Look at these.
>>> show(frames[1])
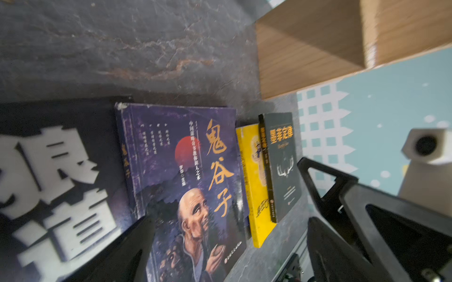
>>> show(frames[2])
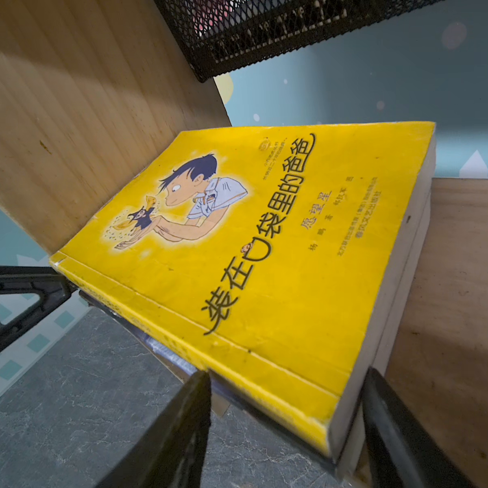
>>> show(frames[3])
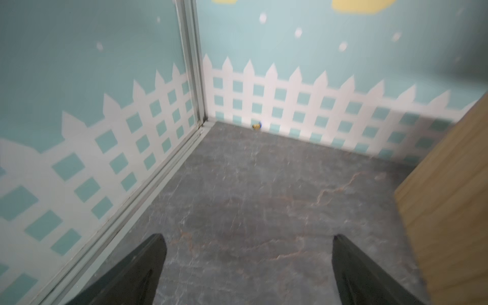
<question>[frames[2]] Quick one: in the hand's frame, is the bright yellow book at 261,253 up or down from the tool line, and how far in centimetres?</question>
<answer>Up: 2.7 cm.</answer>
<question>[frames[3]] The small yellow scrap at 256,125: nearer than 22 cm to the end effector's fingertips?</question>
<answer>Nope.</answer>
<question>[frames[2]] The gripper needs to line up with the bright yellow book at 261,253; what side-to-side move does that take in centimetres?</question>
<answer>Left: 0.9 cm.</answer>
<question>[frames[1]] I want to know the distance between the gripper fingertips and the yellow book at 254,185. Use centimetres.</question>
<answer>Approx. 21.1 cm.</answer>
